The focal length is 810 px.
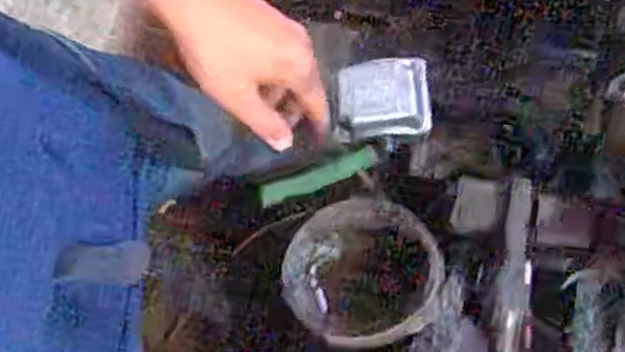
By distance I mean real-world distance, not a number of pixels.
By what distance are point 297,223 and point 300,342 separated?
9.6 cm

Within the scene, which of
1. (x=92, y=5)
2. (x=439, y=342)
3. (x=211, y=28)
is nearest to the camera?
(x=211, y=28)

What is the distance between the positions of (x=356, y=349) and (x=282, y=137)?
0.197 metres

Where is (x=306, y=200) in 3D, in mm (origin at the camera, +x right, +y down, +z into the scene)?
(-5, 21, 703)

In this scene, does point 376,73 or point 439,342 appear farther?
point 376,73

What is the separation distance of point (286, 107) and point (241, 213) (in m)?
0.157

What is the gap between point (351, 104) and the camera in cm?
70.7

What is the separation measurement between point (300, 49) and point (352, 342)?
0.792 feet

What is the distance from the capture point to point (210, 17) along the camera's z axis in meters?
0.467

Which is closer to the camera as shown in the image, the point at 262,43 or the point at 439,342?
the point at 262,43

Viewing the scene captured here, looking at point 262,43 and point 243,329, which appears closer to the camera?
point 262,43

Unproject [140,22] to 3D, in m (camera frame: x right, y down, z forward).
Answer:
(-0.153, -0.136, 0.714)

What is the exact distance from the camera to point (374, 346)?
2.051 ft

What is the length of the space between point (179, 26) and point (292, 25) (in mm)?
82

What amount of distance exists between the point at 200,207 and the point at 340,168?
0.133 meters

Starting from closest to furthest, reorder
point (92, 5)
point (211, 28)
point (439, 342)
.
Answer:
1. point (211, 28)
2. point (439, 342)
3. point (92, 5)

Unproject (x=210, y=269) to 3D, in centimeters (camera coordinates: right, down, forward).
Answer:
(-8.1, 7.5, 65.3)

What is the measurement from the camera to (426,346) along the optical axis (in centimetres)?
62.2

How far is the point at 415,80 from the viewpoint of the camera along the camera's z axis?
0.702 meters

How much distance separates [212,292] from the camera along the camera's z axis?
64.7 centimetres

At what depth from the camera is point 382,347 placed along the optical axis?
2.053 ft

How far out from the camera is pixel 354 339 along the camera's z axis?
0.630m

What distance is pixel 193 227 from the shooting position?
659 mm
